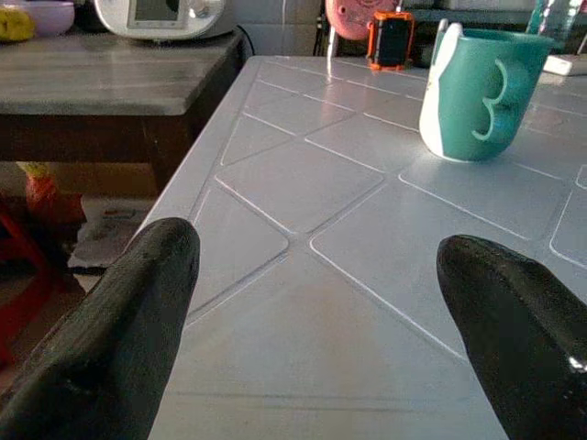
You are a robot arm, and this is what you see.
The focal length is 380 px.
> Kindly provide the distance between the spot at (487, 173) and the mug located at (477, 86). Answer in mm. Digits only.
67
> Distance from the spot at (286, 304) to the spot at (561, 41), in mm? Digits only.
761
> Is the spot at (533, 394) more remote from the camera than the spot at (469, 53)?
no
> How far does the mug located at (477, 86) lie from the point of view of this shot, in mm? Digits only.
254
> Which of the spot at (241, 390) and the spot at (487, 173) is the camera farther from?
spot at (487, 173)
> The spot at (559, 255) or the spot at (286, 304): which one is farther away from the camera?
spot at (559, 255)
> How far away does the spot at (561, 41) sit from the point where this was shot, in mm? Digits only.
648
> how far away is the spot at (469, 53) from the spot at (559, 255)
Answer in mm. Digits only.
143
